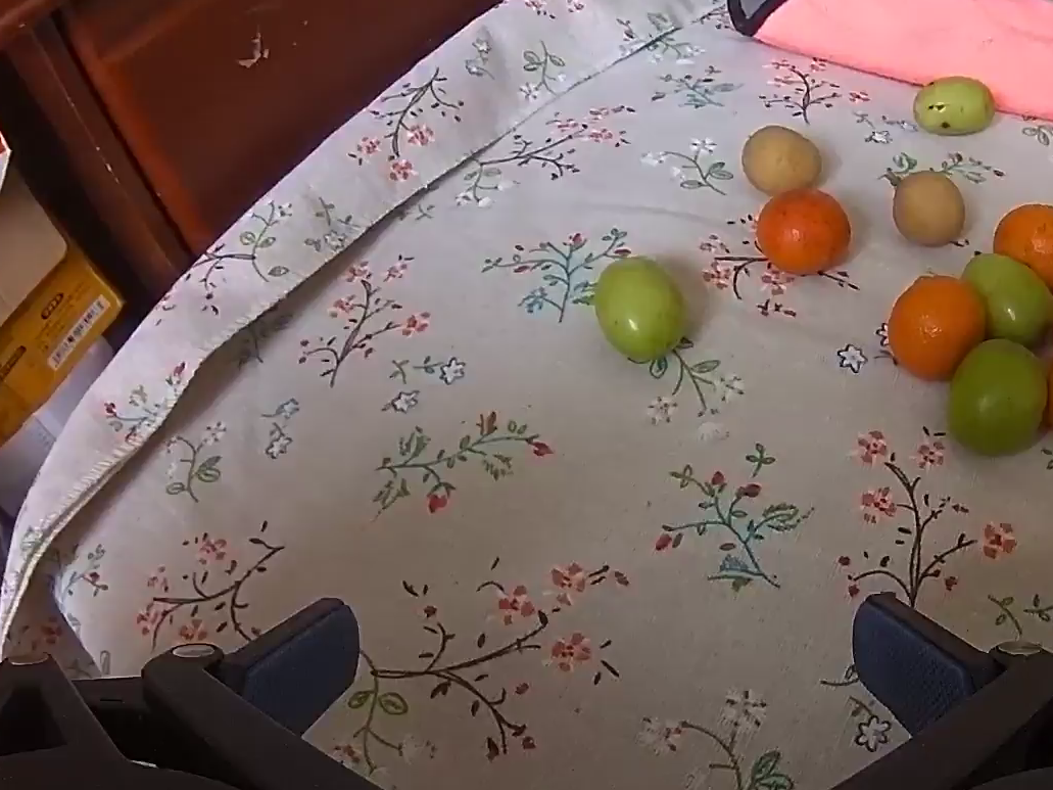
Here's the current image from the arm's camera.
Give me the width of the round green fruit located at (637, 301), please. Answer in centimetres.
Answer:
2.7
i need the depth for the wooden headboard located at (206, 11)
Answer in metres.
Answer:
0.237
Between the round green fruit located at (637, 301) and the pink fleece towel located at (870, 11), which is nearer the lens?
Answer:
round green fruit
